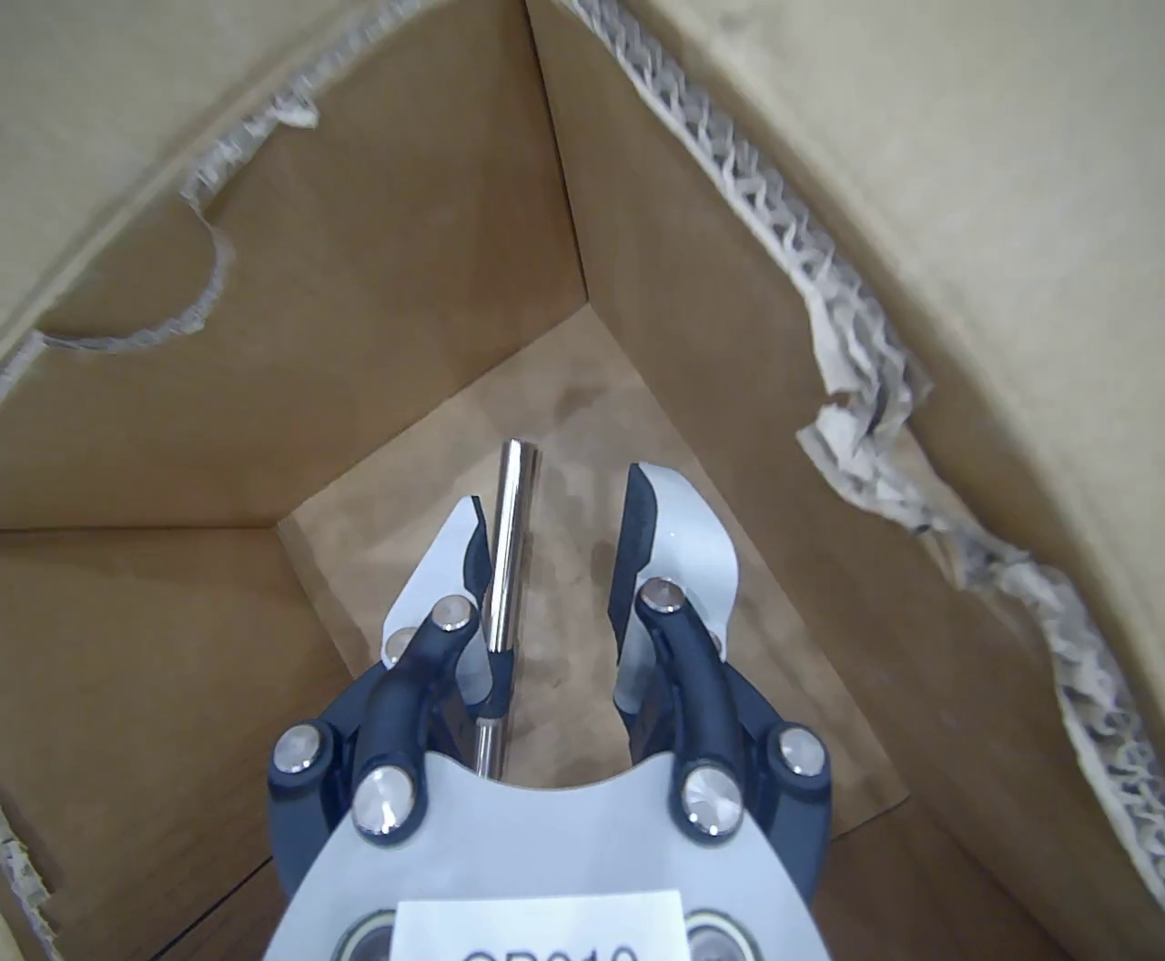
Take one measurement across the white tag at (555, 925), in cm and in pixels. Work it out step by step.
Actual size ≈ 3.5 cm
Opposite edges: (396, 925), (685, 925)
Apparent size = 685 − 396 = 289 px
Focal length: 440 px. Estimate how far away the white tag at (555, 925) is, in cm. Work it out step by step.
Distance = focal length × actual size ÷ apparent size = 440 × 3.5 ÷ 289 = 5.3 cm
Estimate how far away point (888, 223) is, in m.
0.07
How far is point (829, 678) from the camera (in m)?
0.20
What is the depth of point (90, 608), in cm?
14.9
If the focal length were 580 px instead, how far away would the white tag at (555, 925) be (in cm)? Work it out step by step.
Distance = focal length × actual size ÷ apparent size = 580 × 3.5 ÷ 289 = 7.0 cm
